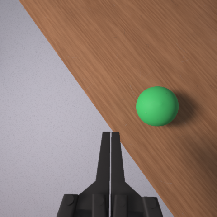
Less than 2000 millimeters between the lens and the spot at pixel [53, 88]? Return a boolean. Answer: True
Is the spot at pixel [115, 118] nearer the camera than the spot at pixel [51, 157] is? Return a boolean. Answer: True
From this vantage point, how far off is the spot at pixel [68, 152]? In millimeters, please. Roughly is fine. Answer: ~1164 millimeters
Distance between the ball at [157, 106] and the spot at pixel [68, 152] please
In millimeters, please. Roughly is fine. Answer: ~1136 millimeters
